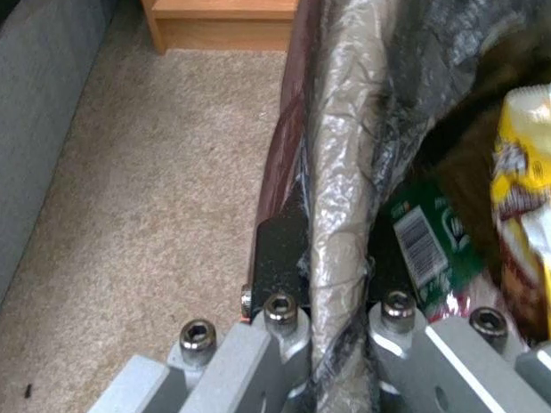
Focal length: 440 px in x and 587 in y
Work out how much farther the surface at (240,81) lies from the camera than the surface at (82,368) does. [inches] A rough figure will do.
Approximately 8in.

Work out how much farther the surface at (137,189) lies from the camera than the surface at (44,385) does. [inches] A rough figure will do.
Approximately 5in.

How far does the surface at (8,3) lie from the point of view of this shot, in inches? A rough figure will do.
Roughly 21in from the viewpoint.

